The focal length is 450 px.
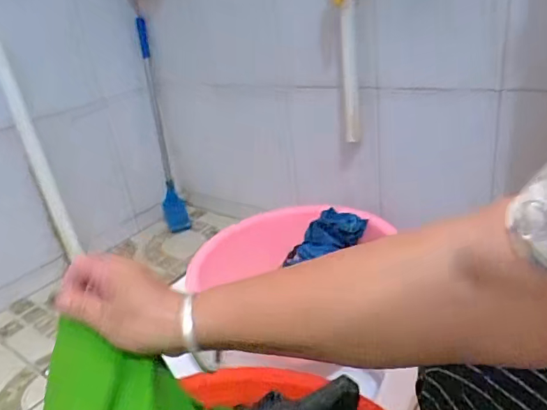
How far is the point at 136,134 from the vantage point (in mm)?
1125

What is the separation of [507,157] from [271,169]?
0.63 metres

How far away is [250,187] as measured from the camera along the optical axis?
1325mm

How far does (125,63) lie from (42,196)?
359 mm

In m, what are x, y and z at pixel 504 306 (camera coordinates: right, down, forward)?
(0.134, 0.059, 0.261)

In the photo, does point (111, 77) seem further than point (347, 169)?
No

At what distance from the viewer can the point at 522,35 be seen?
2.641ft

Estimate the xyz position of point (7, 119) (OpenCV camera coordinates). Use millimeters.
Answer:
(-508, -163, 862)

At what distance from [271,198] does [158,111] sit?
421mm

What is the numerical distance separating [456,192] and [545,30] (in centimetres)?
60.1

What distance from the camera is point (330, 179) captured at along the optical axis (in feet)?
4.22

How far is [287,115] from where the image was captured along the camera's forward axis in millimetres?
1024

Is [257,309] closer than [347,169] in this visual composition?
Yes

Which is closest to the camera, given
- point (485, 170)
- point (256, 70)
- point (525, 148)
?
point (525, 148)

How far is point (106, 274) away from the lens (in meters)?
0.35

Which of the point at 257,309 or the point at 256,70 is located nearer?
the point at 257,309

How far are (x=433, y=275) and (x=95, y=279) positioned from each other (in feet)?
0.82

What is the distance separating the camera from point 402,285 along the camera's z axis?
0.28m

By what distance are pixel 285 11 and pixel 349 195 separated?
32.08 inches

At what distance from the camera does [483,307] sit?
0.880ft

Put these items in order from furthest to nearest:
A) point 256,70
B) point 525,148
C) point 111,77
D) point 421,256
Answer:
1. point 111,77
2. point 256,70
3. point 525,148
4. point 421,256

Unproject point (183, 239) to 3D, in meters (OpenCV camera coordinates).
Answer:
(-0.228, 0.088, 1.149)

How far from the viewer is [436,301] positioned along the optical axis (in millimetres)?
279
